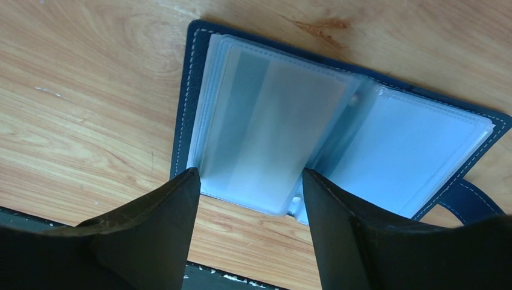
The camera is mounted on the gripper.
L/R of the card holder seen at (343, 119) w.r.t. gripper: right
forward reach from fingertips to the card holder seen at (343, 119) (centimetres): 0.6
